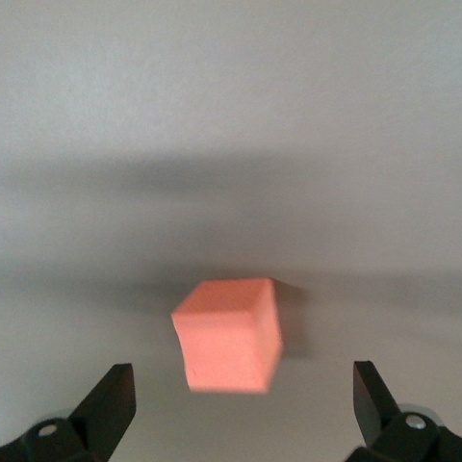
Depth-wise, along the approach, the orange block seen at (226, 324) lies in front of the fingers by 8.3 cm.
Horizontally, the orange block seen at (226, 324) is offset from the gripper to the left.
